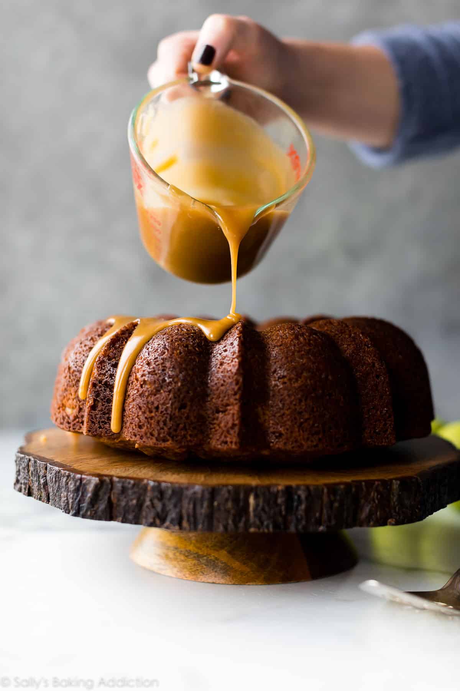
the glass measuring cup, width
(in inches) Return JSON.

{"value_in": 5}

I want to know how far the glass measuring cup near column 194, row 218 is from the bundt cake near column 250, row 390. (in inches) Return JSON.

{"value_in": 5}

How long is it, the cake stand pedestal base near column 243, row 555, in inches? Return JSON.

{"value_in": 6}

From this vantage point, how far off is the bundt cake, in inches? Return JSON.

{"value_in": 24}

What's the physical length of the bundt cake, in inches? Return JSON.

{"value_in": 9}

